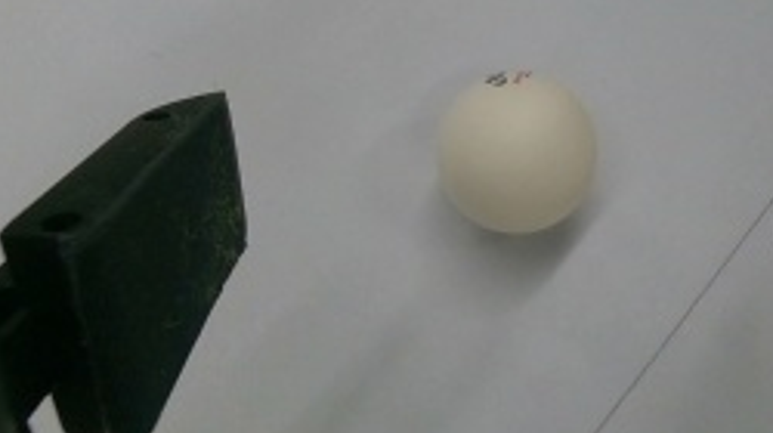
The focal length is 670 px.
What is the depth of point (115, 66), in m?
0.194
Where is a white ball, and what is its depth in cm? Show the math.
Position in the image: (517, 140)
Edge pixels: (517, 72), (517, 233)
Apparent size = 233 − 72 = 161 px
Real size ≈ 3.8 cm
Distance = focal length × real size / apparent size = 670 × 3.8 / 161 = 15.8 cm
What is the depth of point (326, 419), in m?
0.157
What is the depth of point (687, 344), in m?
0.171
